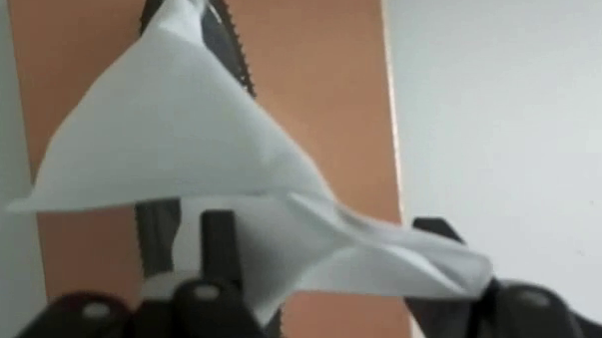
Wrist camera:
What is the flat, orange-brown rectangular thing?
A board or panel

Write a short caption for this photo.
A thin white sheet hangs by a gripper above an orange-brown surface.

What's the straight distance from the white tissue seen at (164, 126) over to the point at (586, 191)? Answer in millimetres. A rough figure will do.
218

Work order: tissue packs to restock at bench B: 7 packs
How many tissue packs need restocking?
The work order calls for 7 packs.

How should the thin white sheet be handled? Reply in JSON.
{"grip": "gentle pinch", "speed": "slow", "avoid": "pulling hard, as it may tear"}

